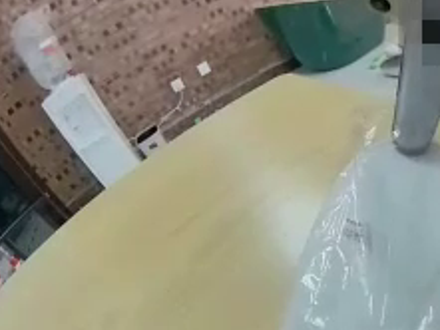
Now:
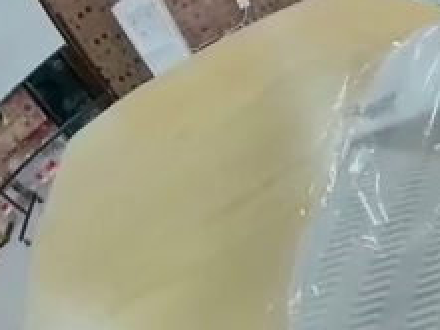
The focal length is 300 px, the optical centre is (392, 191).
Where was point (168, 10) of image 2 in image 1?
[100, 101]
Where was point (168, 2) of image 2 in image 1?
[99, 93]
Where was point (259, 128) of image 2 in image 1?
[197, 329]
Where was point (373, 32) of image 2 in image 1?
[319, 152]
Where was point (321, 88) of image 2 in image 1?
[267, 256]
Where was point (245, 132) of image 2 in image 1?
out of view
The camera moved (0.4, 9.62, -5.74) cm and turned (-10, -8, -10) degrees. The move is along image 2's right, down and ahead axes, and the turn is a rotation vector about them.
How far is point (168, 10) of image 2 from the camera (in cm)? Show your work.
Same point in image 1: (100, 101)
Lens distortion: too large to triangulate
Depth ≈ 170.9 cm
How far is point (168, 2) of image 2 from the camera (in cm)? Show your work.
Same point in image 1: (99, 93)
Lens distortion: too large to triangulate
Depth ≈ 172.7 cm
